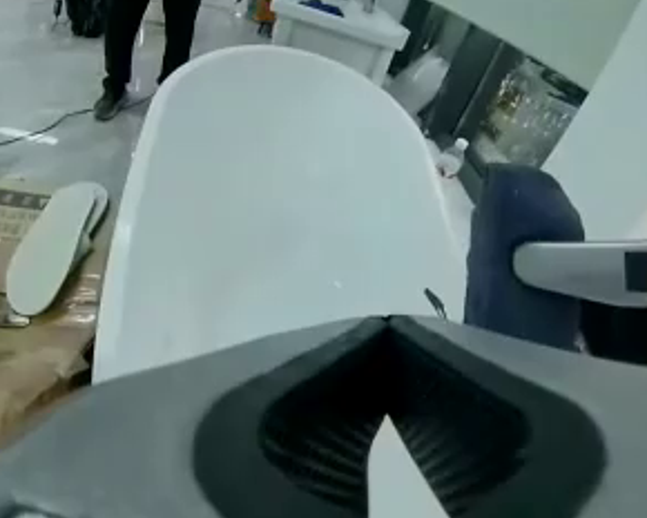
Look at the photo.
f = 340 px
| the point at column 342, row 275 depth | 41 inches |
| viewer distance to the point at column 632, row 262 | 5 inches |
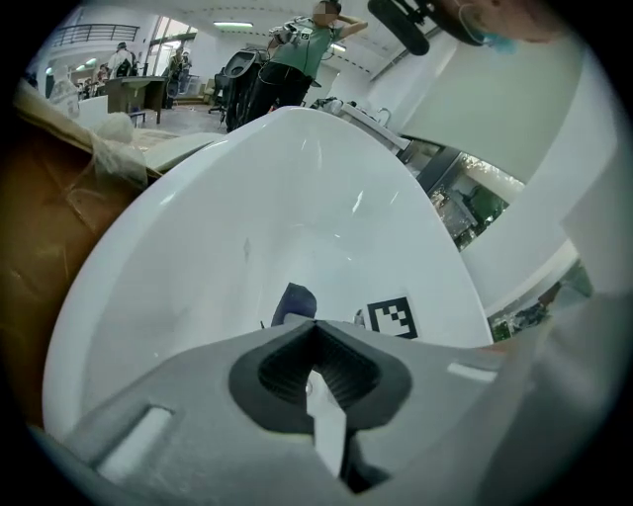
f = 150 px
| the point at column 269, row 313 depth | 19 inches |
| viewer distance to the point at column 260, row 146 | 10 inches |
